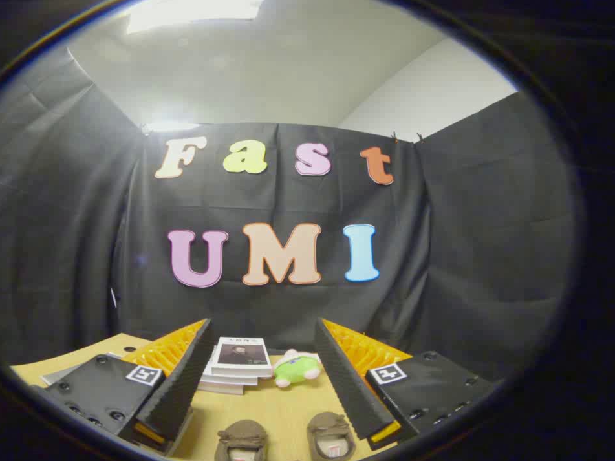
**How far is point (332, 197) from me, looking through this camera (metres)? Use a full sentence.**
The camera is separated from point (332, 197) by 1.138m.

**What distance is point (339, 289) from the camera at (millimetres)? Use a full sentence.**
Point (339, 289) appears at a camera distance of 1003mm.

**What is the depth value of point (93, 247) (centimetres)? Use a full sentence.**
The estimated depth of point (93, 247) from the camera is 64.2cm.

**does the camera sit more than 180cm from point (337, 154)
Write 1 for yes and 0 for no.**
0

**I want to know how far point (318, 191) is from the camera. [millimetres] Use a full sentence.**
From the viewpoint of this photo, point (318, 191) is 1139mm away.

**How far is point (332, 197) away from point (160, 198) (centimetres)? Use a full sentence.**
The straight-line distance between point (332, 197) and point (160, 198) is 98.0cm.

